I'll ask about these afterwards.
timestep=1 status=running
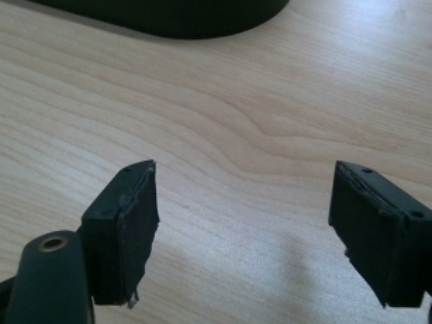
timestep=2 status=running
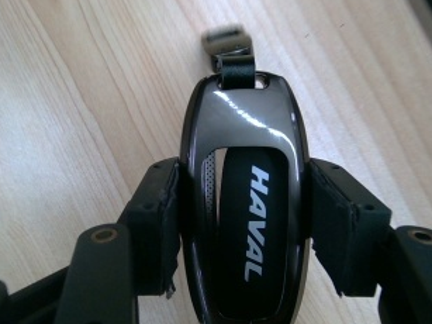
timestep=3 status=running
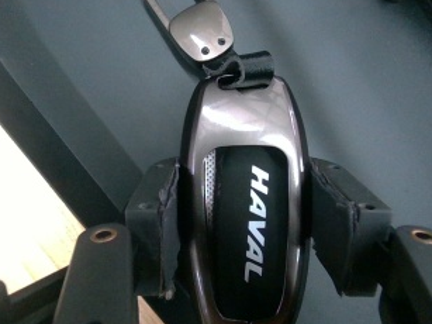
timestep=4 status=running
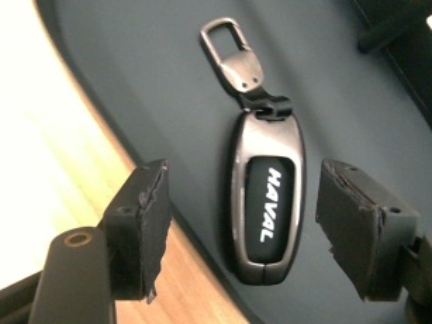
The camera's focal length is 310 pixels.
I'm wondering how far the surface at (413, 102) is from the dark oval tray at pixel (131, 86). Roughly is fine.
Looks like 16 cm.

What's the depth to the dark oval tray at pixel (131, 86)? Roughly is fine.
The dark oval tray at pixel (131, 86) sits about 16 cm away.

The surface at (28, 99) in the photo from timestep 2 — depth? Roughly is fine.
About 16 cm from the camera.

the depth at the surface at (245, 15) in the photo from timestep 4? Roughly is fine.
17 cm from the camera.

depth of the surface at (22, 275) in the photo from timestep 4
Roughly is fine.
I'd estimate 15 cm.

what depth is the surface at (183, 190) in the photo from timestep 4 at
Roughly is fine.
I'd say 16 cm.

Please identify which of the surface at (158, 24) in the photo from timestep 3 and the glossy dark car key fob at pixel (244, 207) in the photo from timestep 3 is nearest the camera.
The glossy dark car key fob at pixel (244, 207) in the photo from timestep 3 is nearer.

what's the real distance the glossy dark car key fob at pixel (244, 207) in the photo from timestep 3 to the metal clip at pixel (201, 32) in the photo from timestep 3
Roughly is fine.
It's about 6 cm.

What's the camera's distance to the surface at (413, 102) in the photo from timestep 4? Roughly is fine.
Roughly 18 cm.

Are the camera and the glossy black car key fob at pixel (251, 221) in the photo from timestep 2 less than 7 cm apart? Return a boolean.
False

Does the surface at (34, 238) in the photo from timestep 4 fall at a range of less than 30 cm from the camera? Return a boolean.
True

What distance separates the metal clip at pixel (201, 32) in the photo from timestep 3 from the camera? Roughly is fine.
I'd estimate 10 cm.

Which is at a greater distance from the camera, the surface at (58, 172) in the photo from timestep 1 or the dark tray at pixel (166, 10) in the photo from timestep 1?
That's the dark tray at pixel (166, 10) in the photo from timestep 1.

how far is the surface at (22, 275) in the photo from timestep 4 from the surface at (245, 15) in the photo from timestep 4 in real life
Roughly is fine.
I'd say 18 cm.

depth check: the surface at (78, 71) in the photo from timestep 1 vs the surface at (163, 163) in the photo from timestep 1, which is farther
I'd go with the surface at (78, 71) in the photo from timestep 1.

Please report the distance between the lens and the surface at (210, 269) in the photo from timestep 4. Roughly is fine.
Depth: 16 cm.

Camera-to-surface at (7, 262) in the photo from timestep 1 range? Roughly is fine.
Roughly 13 cm.

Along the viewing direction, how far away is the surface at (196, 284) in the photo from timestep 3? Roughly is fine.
The surface at (196, 284) in the photo from timestep 3 sits about 8 cm away.

